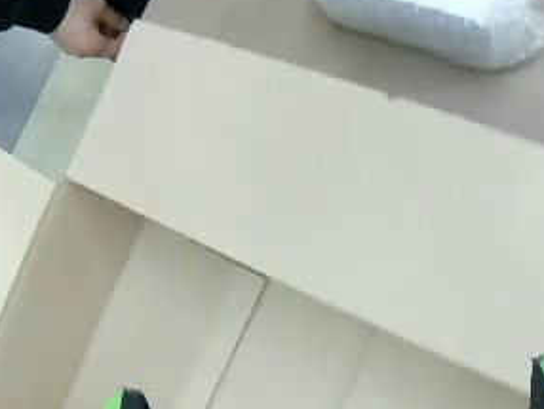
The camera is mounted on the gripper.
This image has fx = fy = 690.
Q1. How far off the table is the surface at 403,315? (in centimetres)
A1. 11.0 cm

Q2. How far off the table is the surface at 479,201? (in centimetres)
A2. 11.2 cm

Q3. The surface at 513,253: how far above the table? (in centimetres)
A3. 11.2 cm

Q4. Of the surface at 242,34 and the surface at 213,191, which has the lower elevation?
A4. the surface at 242,34

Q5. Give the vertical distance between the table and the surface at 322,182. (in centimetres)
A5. 11.2 cm

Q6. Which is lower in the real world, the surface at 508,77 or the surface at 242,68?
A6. the surface at 508,77

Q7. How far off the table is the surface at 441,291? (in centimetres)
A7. 11.1 cm

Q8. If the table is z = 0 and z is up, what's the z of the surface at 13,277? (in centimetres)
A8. 10.8 cm

